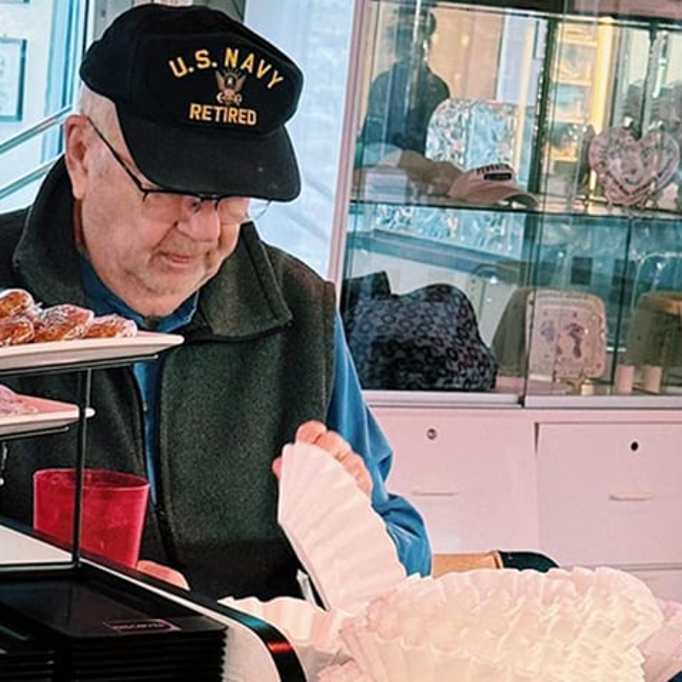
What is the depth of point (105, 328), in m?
1.374
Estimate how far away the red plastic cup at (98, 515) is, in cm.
154.2
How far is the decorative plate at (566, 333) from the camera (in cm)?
436.7
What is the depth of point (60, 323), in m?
1.347
